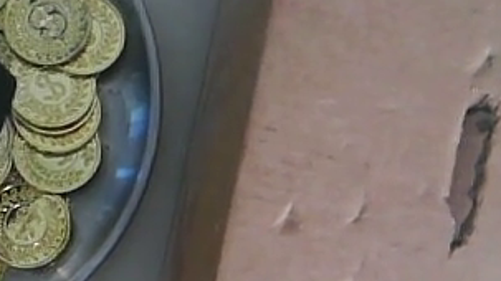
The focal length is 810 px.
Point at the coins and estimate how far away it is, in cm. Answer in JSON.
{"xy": [23, 116], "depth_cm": 31.5}
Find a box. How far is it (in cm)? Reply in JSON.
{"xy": [435, 199], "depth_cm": 23.2}
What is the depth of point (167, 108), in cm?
33.4
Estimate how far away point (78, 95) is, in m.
0.318
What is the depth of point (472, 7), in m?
0.238
